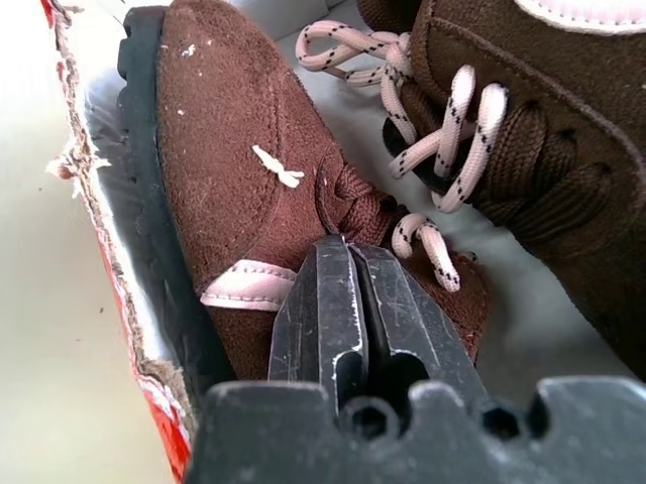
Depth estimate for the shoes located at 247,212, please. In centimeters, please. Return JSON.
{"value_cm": 9.1}
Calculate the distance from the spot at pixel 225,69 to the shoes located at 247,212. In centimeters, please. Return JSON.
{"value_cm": 3.9}
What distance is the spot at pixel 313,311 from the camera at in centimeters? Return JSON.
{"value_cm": 6.7}
